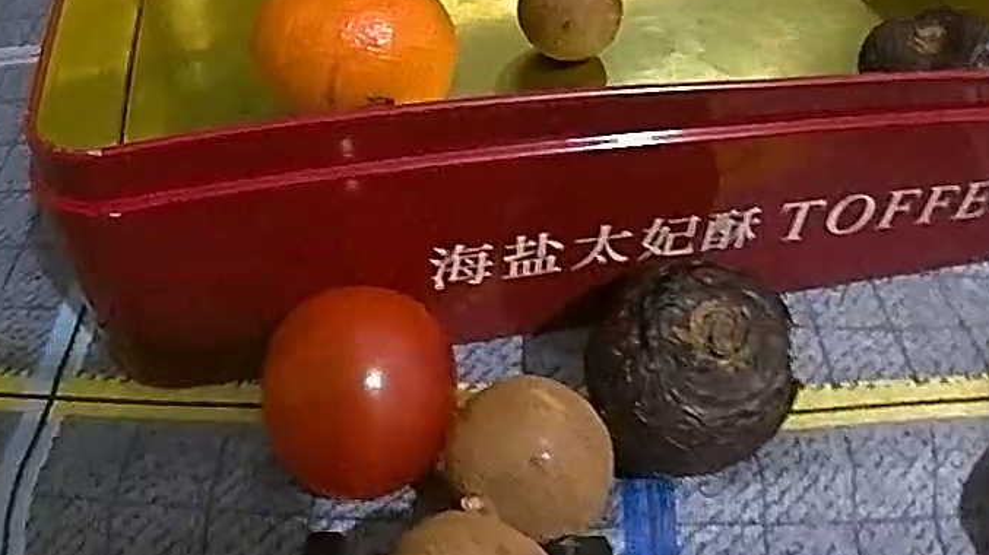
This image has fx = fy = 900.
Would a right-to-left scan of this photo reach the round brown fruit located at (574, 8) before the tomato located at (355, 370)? Yes.
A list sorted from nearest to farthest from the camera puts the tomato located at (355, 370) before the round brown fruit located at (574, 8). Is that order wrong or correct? Correct.
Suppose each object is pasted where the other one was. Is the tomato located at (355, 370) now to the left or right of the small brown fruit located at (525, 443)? Right.
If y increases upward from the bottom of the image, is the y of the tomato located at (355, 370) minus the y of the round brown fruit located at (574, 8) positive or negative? Negative.
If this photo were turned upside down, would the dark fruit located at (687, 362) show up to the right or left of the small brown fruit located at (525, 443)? Left.
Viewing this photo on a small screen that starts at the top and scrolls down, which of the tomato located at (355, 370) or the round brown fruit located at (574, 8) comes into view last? The tomato.
